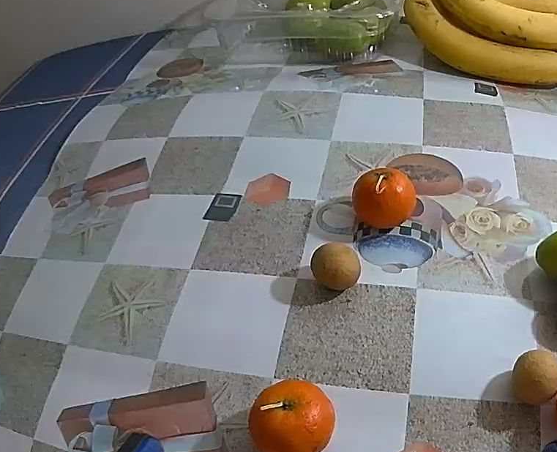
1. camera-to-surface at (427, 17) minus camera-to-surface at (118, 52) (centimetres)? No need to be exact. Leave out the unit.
-18
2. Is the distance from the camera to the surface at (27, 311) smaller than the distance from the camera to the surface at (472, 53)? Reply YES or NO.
YES
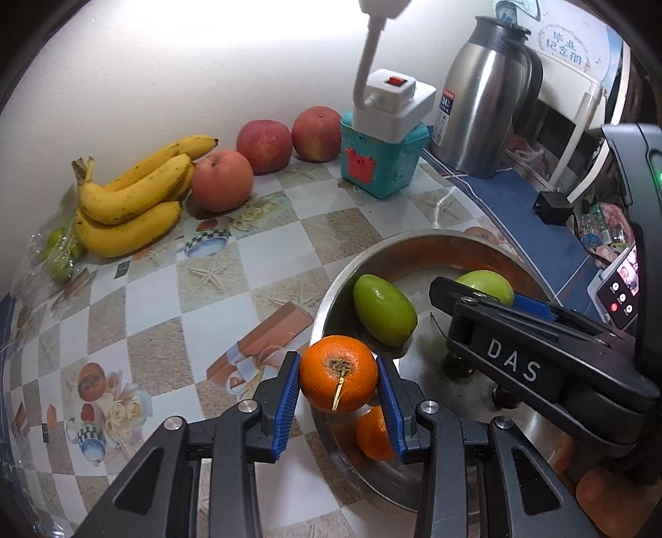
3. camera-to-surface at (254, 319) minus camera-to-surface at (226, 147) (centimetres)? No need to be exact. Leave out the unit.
-12
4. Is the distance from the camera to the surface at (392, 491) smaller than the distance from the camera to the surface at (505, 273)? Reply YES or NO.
YES
